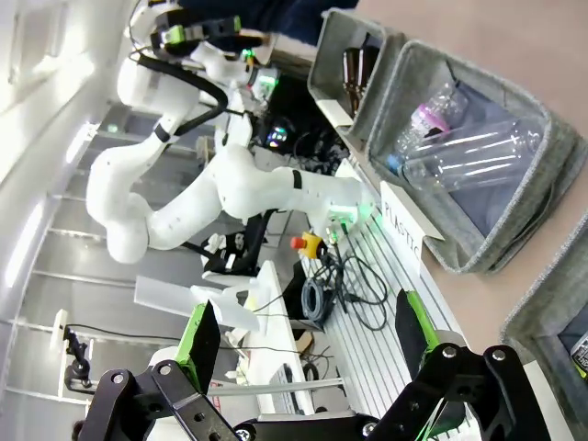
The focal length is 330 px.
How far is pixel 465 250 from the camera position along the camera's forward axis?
425 millimetres

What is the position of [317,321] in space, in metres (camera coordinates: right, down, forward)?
(0.070, 0.288, 1.003)

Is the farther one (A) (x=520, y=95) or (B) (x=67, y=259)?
(B) (x=67, y=259)

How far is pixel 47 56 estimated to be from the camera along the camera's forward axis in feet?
7.531

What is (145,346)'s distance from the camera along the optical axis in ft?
9.539

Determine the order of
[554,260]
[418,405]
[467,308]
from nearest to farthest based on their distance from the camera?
[418,405], [554,260], [467,308]

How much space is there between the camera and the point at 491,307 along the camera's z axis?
15.16 inches

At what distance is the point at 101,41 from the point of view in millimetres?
3529

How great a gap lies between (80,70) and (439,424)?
455.7cm

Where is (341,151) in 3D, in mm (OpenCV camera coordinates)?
(360, -589, 2527)

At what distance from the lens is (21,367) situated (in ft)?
6.524

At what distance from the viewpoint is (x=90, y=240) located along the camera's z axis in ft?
10.726

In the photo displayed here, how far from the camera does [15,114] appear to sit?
2007 millimetres

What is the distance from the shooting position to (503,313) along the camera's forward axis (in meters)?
0.364

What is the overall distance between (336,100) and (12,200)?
2.988m

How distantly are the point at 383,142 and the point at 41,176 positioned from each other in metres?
3.594

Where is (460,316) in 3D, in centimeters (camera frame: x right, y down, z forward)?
(23.8, 12.8, 42.9)

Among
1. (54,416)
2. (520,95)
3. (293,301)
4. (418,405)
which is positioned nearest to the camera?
(418,405)

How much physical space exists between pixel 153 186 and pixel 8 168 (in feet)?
8.545

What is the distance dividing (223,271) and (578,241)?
2.812 meters

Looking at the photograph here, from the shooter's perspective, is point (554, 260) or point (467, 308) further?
point (467, 308)

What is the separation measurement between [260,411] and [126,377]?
1188 millimetres

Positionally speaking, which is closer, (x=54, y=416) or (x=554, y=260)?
(x=554, y=260)
